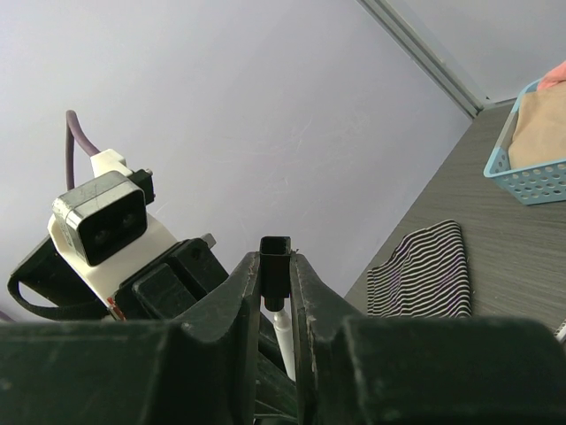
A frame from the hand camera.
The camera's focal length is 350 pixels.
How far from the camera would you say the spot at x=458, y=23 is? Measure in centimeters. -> 69.3cm
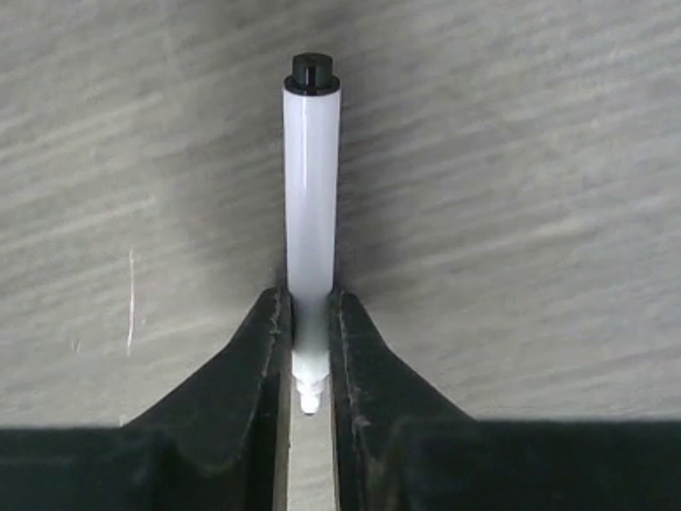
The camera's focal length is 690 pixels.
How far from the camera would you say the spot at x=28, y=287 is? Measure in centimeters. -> 15.5cm
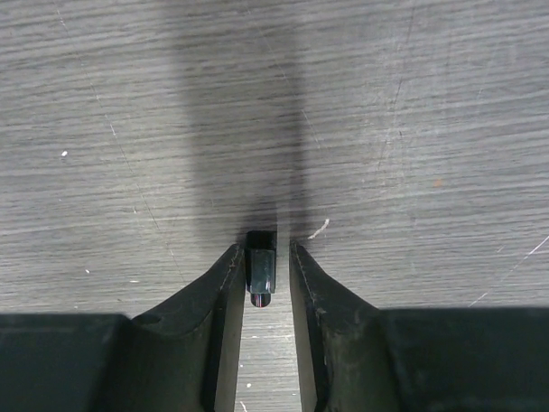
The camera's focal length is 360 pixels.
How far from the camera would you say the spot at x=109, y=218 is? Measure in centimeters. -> 14.5cm
